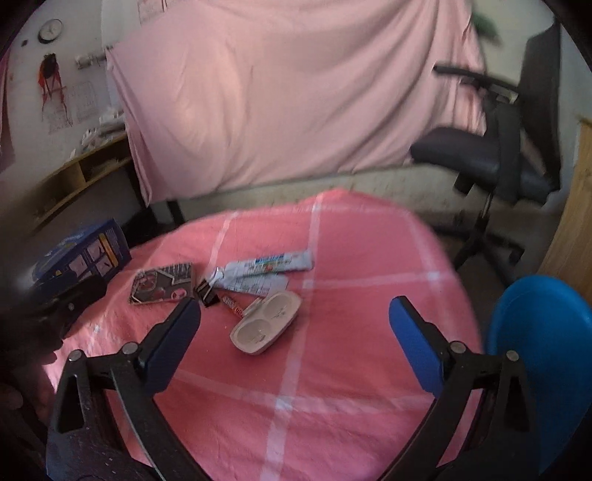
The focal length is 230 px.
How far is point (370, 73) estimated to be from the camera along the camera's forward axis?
2.407 ft

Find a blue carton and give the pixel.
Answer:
(85,252)

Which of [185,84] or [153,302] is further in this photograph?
[185,84]

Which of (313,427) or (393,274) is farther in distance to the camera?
(393,274)

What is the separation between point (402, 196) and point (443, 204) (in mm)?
249

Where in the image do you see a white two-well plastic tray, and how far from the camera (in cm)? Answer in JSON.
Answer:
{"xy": [266, 322], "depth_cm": 14.8}

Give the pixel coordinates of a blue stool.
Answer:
[544,352]

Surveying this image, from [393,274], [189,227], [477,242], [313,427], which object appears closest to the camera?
[313,427]

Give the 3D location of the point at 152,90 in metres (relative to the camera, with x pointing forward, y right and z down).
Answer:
(0.857, -0.749, -0.777)

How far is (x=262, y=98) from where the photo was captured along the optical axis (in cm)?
88.4

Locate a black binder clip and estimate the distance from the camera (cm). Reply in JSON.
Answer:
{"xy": [207, 292], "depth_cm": 18.6}

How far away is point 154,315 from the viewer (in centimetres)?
17.0

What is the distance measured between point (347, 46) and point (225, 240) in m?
0.96

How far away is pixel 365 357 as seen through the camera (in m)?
0.12

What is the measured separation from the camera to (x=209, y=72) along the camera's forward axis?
32.39 inches

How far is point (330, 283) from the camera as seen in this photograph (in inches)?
6.91

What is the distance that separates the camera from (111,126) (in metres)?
0.87

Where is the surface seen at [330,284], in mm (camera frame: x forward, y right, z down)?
(174, 30, 38)

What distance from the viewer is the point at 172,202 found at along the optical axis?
52.07 inches

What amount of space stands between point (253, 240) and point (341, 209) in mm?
101

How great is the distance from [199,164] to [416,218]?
113.0cm

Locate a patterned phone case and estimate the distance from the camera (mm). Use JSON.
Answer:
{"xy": [163, 283], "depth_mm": 195}
